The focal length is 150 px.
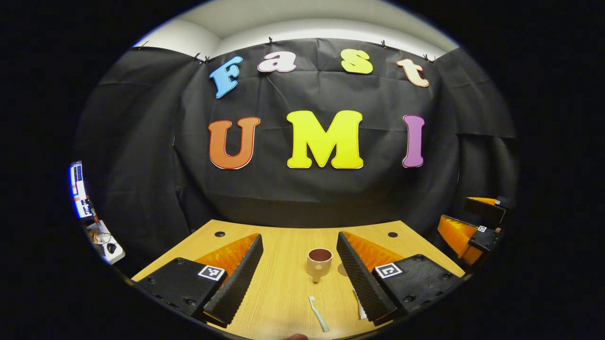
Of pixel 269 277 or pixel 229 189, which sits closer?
pixel 269 277

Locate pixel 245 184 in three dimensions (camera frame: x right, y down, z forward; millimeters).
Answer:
(-257, 62, 660)

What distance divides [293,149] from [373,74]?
0.627m

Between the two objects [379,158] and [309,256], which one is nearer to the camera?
[309,256]

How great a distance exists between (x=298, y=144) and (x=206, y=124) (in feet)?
1.700

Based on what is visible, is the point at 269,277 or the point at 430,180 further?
the point at 430,180

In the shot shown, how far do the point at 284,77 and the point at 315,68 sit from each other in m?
0.167

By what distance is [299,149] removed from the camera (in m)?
0.617

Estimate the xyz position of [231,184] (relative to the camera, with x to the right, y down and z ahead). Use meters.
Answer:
(-0.331, 0.062, 0.665)

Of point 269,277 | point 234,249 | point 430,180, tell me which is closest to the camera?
point 234,249

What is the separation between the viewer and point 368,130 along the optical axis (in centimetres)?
58.2

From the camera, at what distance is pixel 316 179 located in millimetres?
630

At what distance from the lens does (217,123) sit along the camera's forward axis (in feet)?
2.117

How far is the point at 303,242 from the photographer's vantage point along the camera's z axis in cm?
57.8

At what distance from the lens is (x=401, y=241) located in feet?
1.634

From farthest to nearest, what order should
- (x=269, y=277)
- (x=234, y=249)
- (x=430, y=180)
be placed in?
(x=430, y=180) > (x=269, y=277) > (x=234, y=249)

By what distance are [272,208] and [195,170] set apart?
0.469 metres

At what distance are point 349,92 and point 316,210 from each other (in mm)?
633

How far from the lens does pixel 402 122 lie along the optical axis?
22.15 inches

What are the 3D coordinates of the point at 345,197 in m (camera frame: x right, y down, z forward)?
(0.195, 0.121, 0.638)

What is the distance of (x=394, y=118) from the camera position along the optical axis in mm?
564

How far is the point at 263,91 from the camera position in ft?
2.006

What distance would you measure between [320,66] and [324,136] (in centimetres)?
43.5
